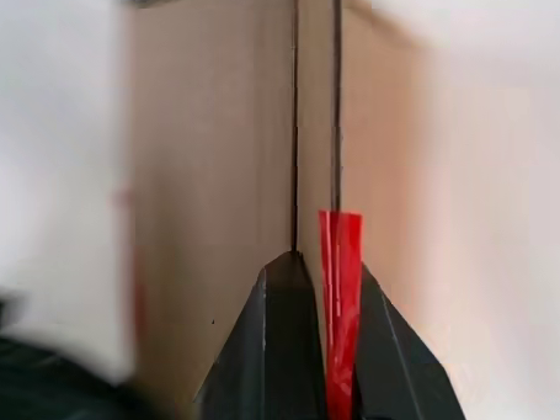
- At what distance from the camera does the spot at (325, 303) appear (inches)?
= 2.6
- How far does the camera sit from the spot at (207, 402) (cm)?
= 6.1
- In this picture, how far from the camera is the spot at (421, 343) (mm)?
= 68
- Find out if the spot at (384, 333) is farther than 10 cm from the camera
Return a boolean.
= False
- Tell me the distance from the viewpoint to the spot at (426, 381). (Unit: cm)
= 6.2
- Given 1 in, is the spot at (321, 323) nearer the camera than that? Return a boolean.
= False
